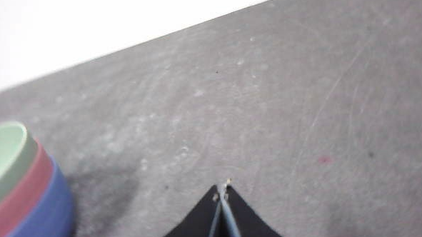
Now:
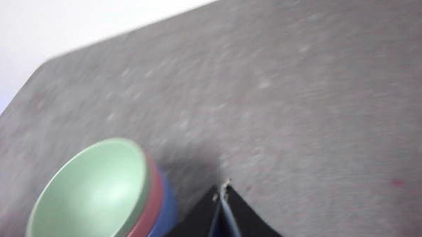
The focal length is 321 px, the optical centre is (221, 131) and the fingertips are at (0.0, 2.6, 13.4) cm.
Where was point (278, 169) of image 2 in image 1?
[201, 165]
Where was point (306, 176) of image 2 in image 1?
[230, 167]
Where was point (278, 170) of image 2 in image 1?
[201, 165]
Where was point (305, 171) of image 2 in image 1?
[229, 163]
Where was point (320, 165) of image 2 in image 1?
[245, 155]
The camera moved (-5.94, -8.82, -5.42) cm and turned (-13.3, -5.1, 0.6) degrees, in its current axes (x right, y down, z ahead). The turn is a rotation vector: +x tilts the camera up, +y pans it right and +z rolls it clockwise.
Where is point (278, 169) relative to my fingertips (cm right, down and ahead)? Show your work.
Same point in image 1: (201, 165)
Lens distortion: small
With the camera's turn undone = (201, 165) rotated by (13.3, 5.1, -0.6) degrees = (230, 90)
Disparity in y = 90 - 169 = -79 px
Pixels from centre = 90 - 131 = -41 px
Depth = (focal length * move down - pixels from centre * move ahead) / disparity = (321 * (-8.82) - (-41) * (-5.42)) / (-79) = (-2831.22 - 222.22) / (-79) = -3053.44 / (-79) = 38.7 cm
Right of the camera = (x - centre x) * depth / focal length = (278 - 221) * 38.7 / 321 = 6.9 cm
Down from the camera = (y - centre y) * depth / focal length = (169 - 131) * 38.7 / 321 = 4.6 cm
From the fingertips = (right, down, depth) - fingertips = (6.9, 4.6, 38.7) - (0.0, 2.6, 13.4) = (6.9, 2.0, 25.3) cm
Between the fingers? no
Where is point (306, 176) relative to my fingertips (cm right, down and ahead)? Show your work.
Same point in image 1: (230, 167)
Lens distortion: small
With the camera's turn undone = (230, 167) rotated by (13.3, 5.1, -0.6) degrees = (259, 92)
Disparity in y = 92 - 176 = -84 px
Pixels from centre = 92 - 131 = -39 px
Depth = (focal length * move down - pixels from centre * move ahead) / disparity = (321 * (-8.82) - (-39) * (-5.42)) / (-84) = (-2831.22 - 211.38) / (-84) = -3042.6 / (-84) = 36.2 cm
Right of the camera = (x - centre x) * depth / focal length = (306 - 221) * 36.2 / 321 = 9.6 cm
Down from the camera = (y - centre y) * depth / focal length = (176 - 131) * 36.2 / 321 = 5.1 cm
From the fingertips = (right, down, depth) - fingertips = (9.6, 5.1, 36.2) - (0.0, 2.6, 13.4) = (9.6, 2.5, 22.8) cm
Between the fingers? no
